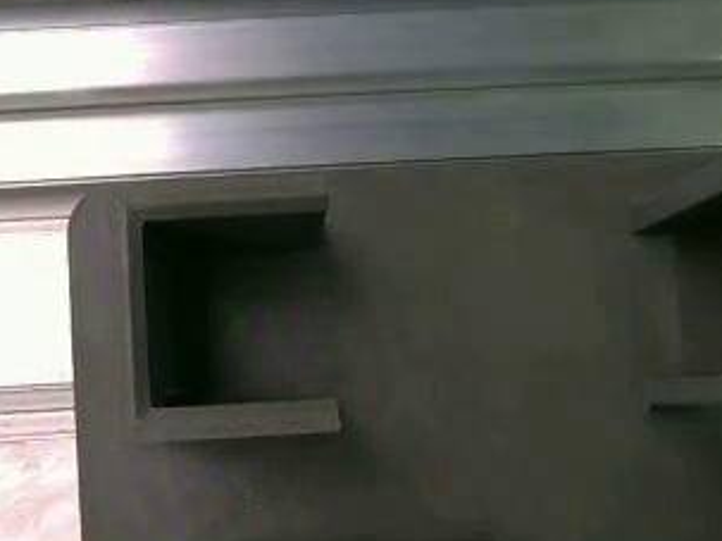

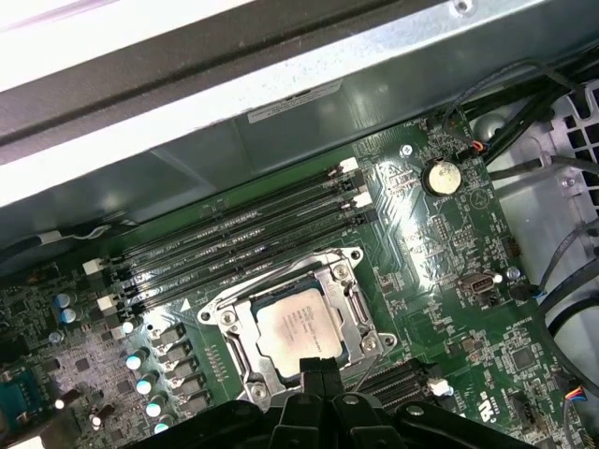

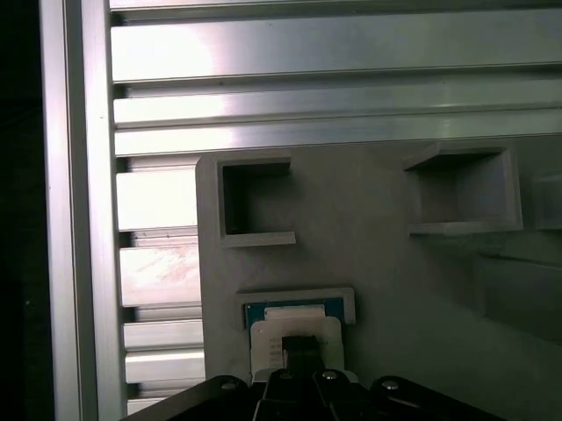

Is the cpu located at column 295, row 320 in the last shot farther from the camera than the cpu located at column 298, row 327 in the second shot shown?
No.
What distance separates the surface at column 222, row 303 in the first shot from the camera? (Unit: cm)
About 17.9 centimeters.
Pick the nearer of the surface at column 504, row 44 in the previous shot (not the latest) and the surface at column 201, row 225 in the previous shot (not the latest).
The surface at column 504, row 44 in the previous shot (not the latest).
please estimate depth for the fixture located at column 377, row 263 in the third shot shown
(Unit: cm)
About 17.9 centimeters.
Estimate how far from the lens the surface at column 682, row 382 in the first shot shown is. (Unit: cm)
About 16.6 centimeters.
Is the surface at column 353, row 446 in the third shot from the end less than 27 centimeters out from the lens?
Yes.
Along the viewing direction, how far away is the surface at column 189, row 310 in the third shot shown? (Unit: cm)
About 18.4 centimeters.
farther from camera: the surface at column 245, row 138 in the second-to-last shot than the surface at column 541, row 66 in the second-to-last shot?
No.
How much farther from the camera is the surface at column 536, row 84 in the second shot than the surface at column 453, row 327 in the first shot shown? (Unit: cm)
6.2 centimeters.
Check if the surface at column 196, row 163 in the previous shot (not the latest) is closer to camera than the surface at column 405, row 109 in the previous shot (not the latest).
Yes.
